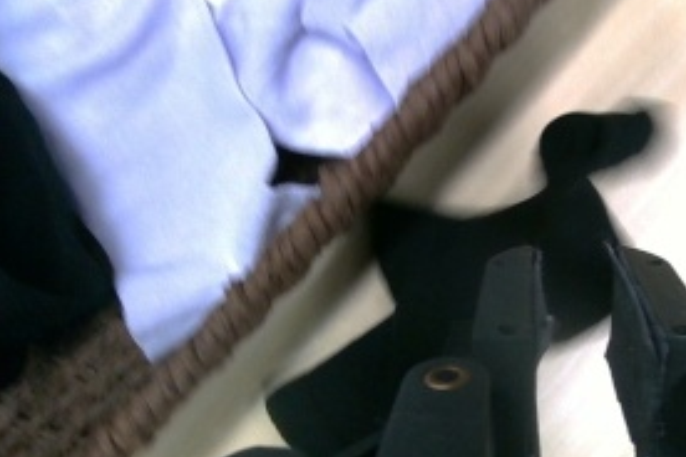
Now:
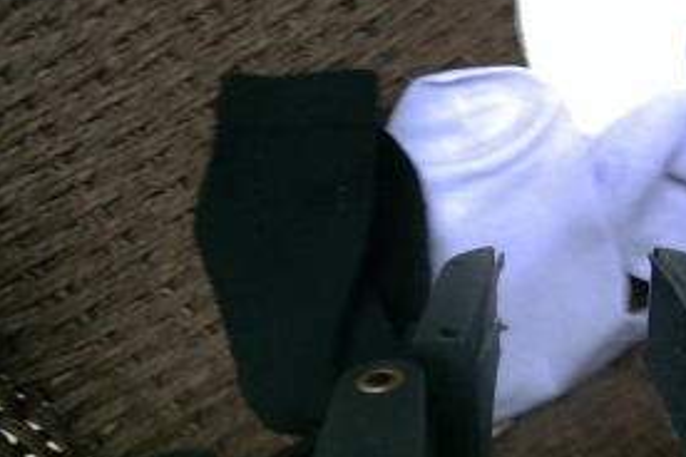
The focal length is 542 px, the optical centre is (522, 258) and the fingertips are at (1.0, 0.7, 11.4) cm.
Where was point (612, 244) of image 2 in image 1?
[256, 117]
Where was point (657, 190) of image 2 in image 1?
[294, 49]
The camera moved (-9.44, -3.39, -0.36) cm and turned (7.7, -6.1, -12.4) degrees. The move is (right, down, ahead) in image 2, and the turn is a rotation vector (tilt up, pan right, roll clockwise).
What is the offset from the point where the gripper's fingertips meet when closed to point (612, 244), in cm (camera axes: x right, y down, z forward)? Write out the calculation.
Same point in image 1: (256, 117)
Lens distortion: small
Corrected for the turn = (256, 117) rotated by (-7.7, 6.1, 12.4) degrees = (356, 153)
Disparity in x = 356 − 612 = -256 px
Pixels from centre = 356 − 522 = -166 px
Depth = (focal length × move right − pixels from centre × move ahead) / disparity = (542 × (-9.44) − (-166) × (-0.36)) / (-256) = (-5116.48 − 59.76) / (-256) = -5176.24 / (-256) = 20.2 cm
Right of the camera = (x − centre x) × depth / focal length = (612 − 522) × 20.2 / 542 = 3.4 cm
Down from the camera = (y − centre y) × depth / focal length = (244 − 258) × 20.2 / 542 = -0.5 cm
Offset = (right, down, depth) − fingertips = (3.4, -0.5, 20.2) − (1.0, 0.7, 11.4) = (2.4, -1.2, 8.8) cm
Is that point where the fingertips would close? no
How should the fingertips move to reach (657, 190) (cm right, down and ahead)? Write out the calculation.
Same point in image 1: (294, 49)
Lens distortion: small
Corrected for the turn = (294, 49) rotated by (-7.7, 6.1, 12.4) degrees = (405, 100)
Disparity in x = 405 − 657 = -252 px
Pixels from centre = 405 − 522 = -117 px
Depth = (focal length × move right − pixels from centre × move ahead) / disparity = (542 × (-9.44) − (-117) × (-0.36)) / (-252) = (-5116.48 − 42.12) / (-252) = -5158.6 / (-252) = 20.5 cm
Right of the camera = (x − centre x) × depth / focal length = (657 − 522) × 20.5 / 542 = 5.1 cm
Down from the camera = (y − centre y) × depth / focal length = (190 − 258) × 20.5 / 542 = -2.6 cm
Offset = (right, down, depth) − fingertips = (5.1, -2.6, 20.5) − (1.0, 0.7, 11.4) = (4.1, -3.3, 9.1) cm
Is that point where the fingertips would close? no
